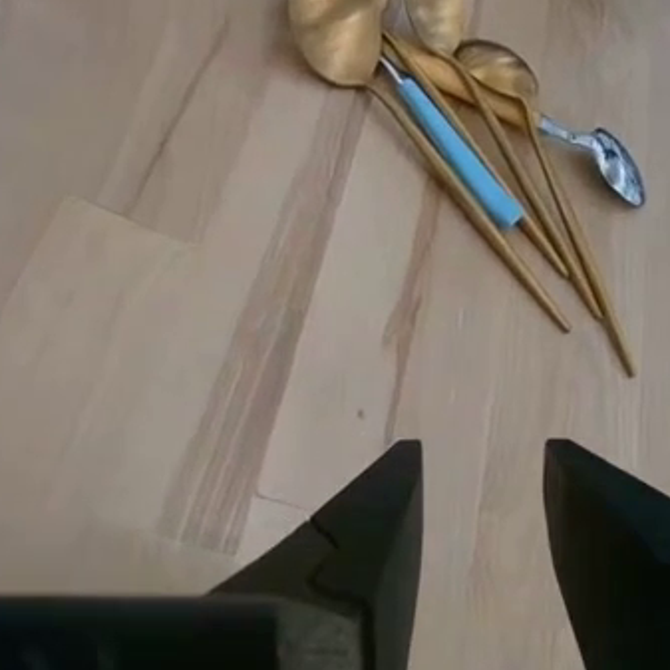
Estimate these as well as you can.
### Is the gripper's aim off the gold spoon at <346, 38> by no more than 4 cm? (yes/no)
No.

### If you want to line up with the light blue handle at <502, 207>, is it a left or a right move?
Right.

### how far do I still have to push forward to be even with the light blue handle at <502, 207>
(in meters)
0.224 m.

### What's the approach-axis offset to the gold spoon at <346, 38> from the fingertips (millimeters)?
219 mm.

